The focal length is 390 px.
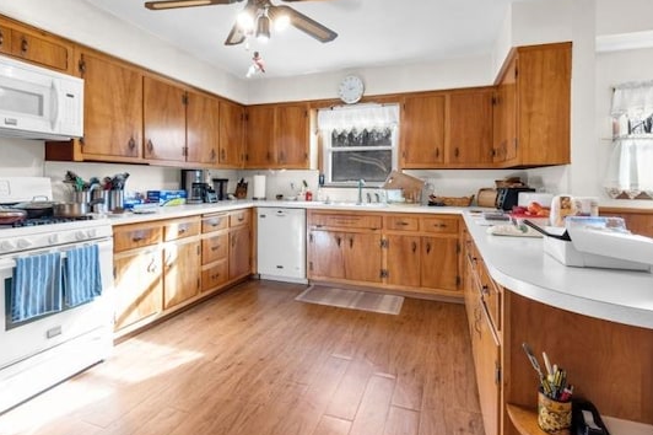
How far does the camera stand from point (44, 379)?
2.07 metres

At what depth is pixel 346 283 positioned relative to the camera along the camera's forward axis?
4.23 m

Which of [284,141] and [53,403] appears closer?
[53,403]

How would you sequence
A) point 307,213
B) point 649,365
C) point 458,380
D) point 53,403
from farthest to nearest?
1. point 307,213
2. point 458,380
3. point 53,403
4. point 649,365

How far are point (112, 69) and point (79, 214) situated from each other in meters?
1.30

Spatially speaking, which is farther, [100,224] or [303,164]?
[303,164]

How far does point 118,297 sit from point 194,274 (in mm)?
874

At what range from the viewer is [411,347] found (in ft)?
9.35

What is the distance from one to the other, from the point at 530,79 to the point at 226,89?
311cm

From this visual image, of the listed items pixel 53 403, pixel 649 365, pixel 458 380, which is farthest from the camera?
pixel 458 380

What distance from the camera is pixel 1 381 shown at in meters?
1.87

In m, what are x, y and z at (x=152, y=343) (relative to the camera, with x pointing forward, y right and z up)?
(2.79, -1.26, -0.91)

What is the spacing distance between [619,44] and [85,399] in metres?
4.31

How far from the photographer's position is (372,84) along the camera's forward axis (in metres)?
4.48

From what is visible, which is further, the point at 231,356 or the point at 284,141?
the point at 284,141

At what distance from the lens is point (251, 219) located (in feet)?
15.0

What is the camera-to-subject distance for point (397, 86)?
14.4 feet

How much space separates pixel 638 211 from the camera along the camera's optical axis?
2.93 m

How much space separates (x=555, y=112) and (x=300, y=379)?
8.40ft

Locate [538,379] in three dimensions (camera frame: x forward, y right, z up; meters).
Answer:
(1.28, 0.67, -0.51)

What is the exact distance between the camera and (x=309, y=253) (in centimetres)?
435

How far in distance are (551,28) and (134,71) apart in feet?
10.6

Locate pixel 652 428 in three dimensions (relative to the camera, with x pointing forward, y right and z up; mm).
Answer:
(1157, 919, -596)
